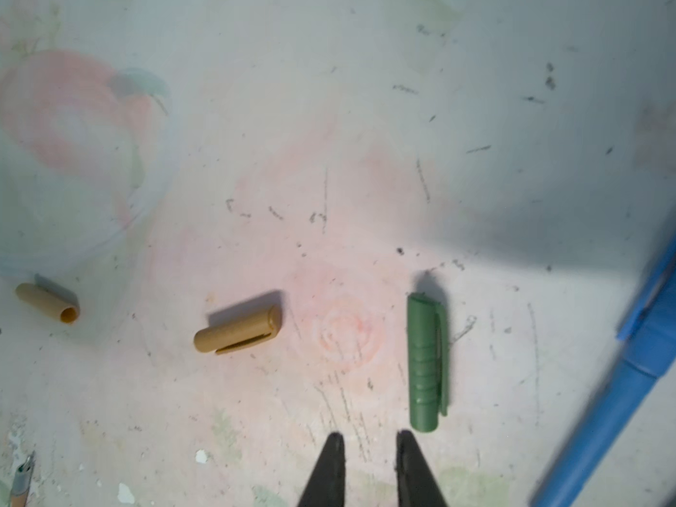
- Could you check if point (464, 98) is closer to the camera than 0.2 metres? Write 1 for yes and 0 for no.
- 1
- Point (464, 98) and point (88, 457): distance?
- Around 36.8 centimetres.
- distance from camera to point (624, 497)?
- Around 11.9 centimetres.
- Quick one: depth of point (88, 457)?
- Around 28.2 centimetres.
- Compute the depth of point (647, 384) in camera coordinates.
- Around 10.4 centimetres.
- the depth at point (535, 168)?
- Around 12.2 centimetres.
